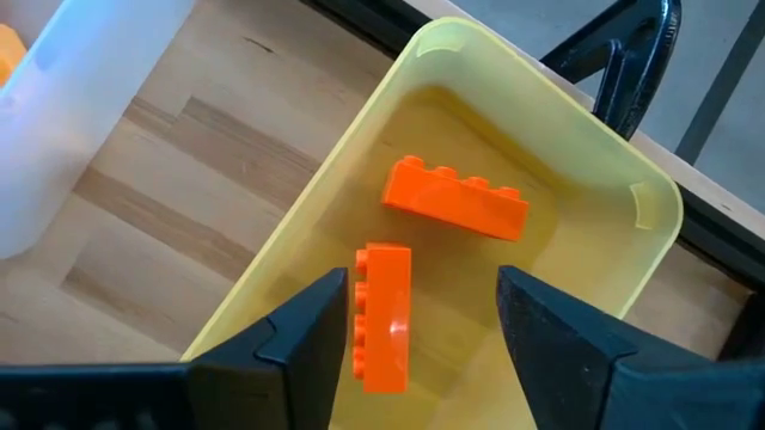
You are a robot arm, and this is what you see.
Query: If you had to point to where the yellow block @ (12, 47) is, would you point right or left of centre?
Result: Left
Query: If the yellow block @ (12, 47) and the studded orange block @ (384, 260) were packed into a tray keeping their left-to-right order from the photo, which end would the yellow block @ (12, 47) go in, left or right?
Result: Left
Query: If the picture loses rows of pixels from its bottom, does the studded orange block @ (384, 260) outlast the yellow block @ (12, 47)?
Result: No
